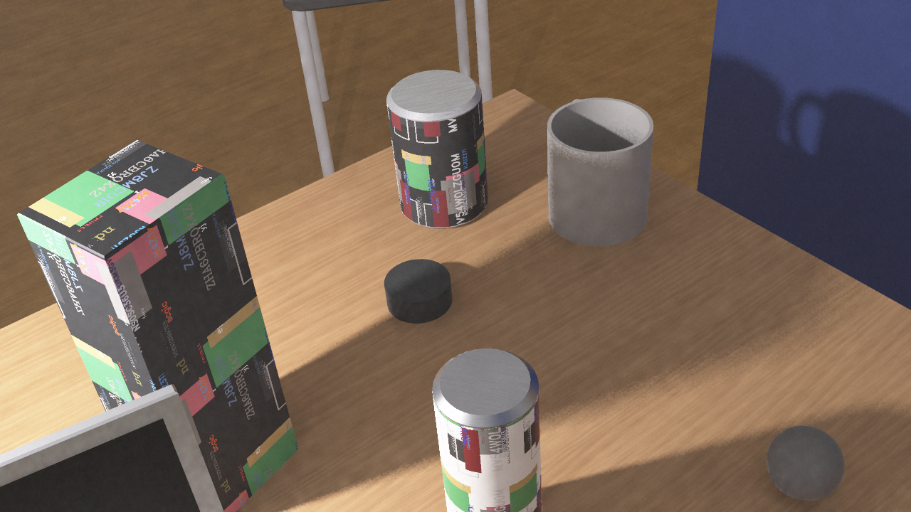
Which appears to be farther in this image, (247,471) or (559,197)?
(559,197)

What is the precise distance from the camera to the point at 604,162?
71.3 centimetres

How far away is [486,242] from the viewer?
2.552ft

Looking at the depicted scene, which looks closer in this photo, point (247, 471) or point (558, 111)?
point (247, 471)

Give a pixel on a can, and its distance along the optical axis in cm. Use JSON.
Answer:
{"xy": [438, 148], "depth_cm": 74.1}

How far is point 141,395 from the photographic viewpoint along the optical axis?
51.7 centimetres

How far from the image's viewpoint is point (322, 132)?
218.0cm

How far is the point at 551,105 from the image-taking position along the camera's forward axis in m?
2.463

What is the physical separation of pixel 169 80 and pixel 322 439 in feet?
7.467

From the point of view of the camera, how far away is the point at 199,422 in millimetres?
537

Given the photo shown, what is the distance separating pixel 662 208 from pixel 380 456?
326mm

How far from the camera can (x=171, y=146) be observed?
2.439 m

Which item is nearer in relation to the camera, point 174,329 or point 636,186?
point 174,329

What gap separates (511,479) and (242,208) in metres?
1.810

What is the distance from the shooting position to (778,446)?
22.02 inches

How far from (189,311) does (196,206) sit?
0.057 metres

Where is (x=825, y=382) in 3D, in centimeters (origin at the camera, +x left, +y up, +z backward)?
(-24.4, -8.3, -64.0)

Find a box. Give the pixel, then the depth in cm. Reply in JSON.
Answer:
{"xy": [167, 304], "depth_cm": 48.7}

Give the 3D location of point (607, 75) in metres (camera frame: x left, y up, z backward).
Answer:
(-0.400, 0.477, -2.562)
